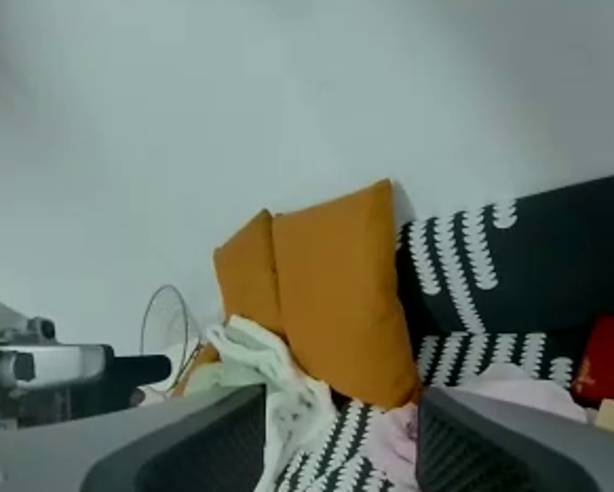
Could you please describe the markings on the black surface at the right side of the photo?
White, jagged, leaf-like stripes
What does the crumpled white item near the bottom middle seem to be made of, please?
It seems to be made of soft fabric.
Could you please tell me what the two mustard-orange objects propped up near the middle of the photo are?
They are cushions, or throw pillows.
need distance the cloth at pixel (524, 391) to the spot at pixel (231, 341)
Don't use digits.
ninety-two centimetres
Tell me which of the spot at pixel (231, 341) and the cloth at pixel (524, 391) sits nearer to the lens.
the cloth at pixel (524, 391)
I'd like the distance from the camera to the spot at pixel (266, 334). Don't use digits.
one hundred two centimetres
